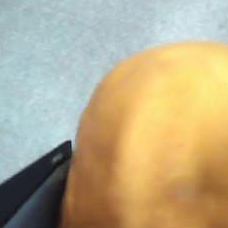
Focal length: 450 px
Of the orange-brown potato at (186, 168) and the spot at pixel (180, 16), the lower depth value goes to the orange-brown potato at (186, 168).
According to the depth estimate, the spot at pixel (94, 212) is 9 cm from the camera.
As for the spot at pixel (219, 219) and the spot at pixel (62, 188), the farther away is the spot at pixel (62, 188).
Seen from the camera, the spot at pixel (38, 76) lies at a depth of 27 cm.
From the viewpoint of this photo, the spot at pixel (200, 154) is 9 cm away.
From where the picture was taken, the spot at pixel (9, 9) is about 27 cm away.
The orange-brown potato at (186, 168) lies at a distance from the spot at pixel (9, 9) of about 21 cm.
